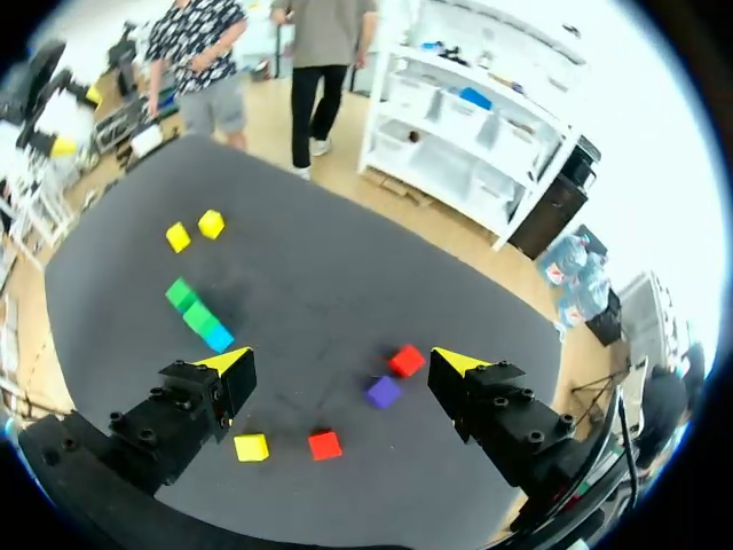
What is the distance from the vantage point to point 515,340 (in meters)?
0.332

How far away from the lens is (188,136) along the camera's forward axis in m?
0.572

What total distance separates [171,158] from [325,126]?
1.326 m

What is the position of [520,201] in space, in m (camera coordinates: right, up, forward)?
(1.074, 0.419, 1.222)

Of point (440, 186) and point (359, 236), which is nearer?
point (359, 236)

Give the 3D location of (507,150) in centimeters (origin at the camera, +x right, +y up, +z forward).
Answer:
(84.1, 62.6, 99.0)

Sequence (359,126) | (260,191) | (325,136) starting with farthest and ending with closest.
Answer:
(359,126)
(325,136)
(260,191)

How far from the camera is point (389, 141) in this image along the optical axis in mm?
1371

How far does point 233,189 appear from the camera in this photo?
44.9 centimetres

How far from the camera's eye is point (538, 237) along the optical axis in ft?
4.203

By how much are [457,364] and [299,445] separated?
0.253 metres

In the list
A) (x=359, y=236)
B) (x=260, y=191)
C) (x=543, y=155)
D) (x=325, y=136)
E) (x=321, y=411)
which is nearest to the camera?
(x=321, y=411)

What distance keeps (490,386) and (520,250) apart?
182.6cm

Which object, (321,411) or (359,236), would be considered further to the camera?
(359,236)

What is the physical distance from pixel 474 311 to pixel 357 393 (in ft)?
0.747

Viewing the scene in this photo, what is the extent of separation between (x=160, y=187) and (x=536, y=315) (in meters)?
0.885

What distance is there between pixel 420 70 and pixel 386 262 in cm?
164.0

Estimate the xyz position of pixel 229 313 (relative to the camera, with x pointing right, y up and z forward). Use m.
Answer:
(-0.175, -0.067, 0.313)

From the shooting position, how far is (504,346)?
326 mm

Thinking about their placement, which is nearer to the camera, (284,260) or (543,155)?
(284,260)

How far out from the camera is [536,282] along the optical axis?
1299 millimetres

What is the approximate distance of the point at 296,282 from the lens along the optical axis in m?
0.353

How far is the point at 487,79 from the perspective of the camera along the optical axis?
0.776 metres
